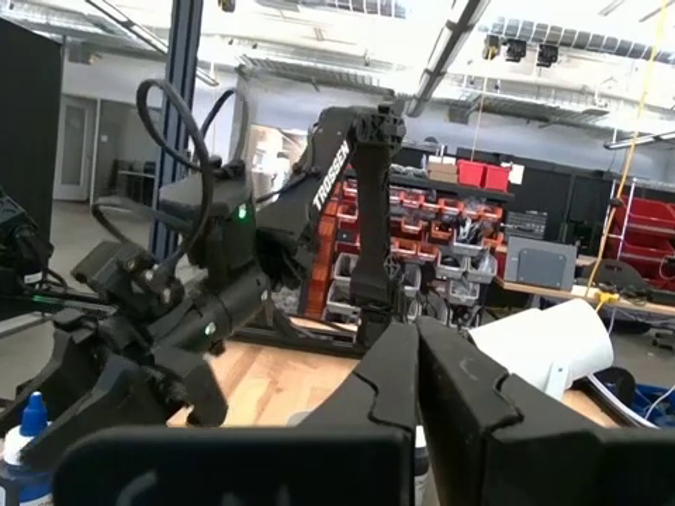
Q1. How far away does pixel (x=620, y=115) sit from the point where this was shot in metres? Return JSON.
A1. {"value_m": 4.47}

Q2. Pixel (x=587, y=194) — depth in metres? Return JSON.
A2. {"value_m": 4.39}

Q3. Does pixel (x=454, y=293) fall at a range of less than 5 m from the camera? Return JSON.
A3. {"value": true}

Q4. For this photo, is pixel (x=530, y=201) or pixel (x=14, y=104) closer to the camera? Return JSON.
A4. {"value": "pixel (x=14, y=104)"}

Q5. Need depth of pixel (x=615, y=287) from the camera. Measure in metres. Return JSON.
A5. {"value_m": 2.46}

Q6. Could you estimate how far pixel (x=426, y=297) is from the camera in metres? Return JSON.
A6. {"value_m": 2.34}

